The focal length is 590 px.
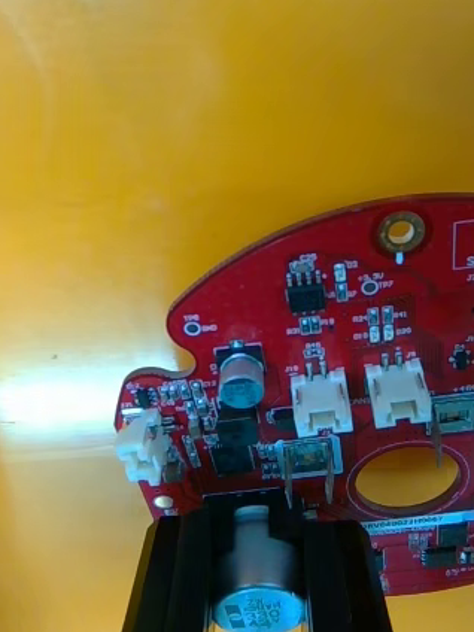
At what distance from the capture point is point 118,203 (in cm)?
10.1

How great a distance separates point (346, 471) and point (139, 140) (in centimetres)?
7.3

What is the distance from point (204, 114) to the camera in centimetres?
9.2

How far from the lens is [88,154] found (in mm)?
96

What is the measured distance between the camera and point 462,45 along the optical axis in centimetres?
8.4

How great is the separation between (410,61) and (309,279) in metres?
0.037

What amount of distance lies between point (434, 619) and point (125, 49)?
16.4 cm

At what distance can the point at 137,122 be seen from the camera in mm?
93

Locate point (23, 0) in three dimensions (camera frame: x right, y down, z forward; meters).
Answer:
(-0.032, -0.046, 0.083)

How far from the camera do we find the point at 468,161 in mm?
94

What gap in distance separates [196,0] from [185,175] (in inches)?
1.07

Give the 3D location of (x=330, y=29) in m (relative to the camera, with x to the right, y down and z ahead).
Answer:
(0.014, -0.043, 0.084)

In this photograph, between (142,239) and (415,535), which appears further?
(415,535)

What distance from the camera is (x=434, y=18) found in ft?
0.270

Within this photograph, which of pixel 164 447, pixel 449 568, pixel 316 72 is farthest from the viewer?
pixel 449 568

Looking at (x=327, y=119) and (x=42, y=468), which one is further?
(x=42, y=468)

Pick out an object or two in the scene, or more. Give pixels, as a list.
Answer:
- round red circuit board (370,397)

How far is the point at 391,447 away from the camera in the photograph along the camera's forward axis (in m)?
0.113
